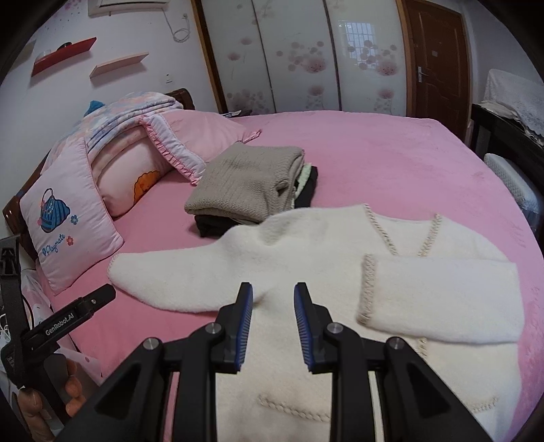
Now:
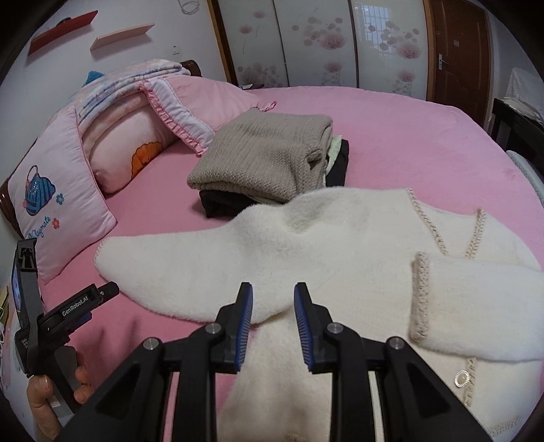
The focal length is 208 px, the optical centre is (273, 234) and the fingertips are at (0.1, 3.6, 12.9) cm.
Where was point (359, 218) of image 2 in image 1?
[319, 231]
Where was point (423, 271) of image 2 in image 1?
[369, 269]
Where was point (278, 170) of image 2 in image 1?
[255, 197]
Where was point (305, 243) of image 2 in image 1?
[273, 252]
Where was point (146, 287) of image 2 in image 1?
[153, 290]
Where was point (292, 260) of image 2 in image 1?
[263, 265]
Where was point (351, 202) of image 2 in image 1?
[312, 219]
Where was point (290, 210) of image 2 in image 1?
[263, 228]
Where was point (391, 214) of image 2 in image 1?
[346, 226]
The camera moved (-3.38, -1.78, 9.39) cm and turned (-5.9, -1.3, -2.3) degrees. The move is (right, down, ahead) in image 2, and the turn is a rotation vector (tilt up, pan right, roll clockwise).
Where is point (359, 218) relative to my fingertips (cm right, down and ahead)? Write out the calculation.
Same point in image 1: (319, 231)
Lens distortion: too large to triangulate
Depth by eye ≈ 29.6 cm
Right of the camera ≈ 13.1 cm
Down from the camera ≈ -2.4 cm
Offset = (right, down, depth) - fingertips = (13.1, -2.4, 29.6) - (0.1, 3.6, 12.9) = (13.0, -6.0, 16.7) cm
Would closing now pinch that exact spot? no
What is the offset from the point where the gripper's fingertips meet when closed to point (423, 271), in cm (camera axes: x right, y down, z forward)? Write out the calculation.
Same point in image 1: (369, 269)
Lens distortion: too large to triangulate
Depth by eye ≈ 22.7 cm
Right of the camera ≈ 20.5 cm
Down from the camera ≈ 5.1 cm
Offset = (right, down, depth) - fingertips = (20.5, 5.1, 22.7) - (0.1, 3.6, 12.9) = (20.4, 1.5, 9.8) cm
Would closing now pinch that exact spot? no
